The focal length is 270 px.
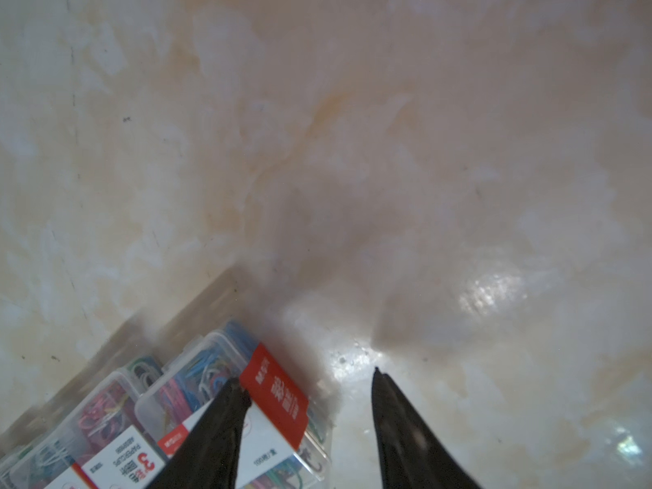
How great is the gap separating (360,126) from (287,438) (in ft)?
0.352

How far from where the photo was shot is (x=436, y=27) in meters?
0.086

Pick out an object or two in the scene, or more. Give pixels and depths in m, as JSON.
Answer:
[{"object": "end case", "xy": [197, 368], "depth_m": 0.106}]

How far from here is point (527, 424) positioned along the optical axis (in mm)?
110

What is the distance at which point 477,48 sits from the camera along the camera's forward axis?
0.086 meters

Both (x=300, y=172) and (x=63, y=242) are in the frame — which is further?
(x=63, y=242)

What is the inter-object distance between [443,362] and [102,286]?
160mm

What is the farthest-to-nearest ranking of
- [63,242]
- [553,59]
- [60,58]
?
1. [63,242]
2. [60,58]
3. [553,59]

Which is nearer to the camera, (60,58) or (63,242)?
(60,58)

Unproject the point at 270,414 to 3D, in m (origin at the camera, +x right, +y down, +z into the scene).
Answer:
(-0.021, 0.057, 0.099)

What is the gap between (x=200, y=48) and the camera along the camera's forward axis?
9.8cm

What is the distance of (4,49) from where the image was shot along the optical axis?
0.110 m

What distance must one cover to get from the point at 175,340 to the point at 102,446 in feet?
0.166

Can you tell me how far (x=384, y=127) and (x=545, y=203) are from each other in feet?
0.186

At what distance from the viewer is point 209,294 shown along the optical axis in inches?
4.75

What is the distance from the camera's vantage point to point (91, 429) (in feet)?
0.398

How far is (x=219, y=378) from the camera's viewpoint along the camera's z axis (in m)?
0.103

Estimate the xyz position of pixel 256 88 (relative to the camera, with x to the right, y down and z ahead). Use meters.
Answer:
(-0.026, -0.053, 0.098)
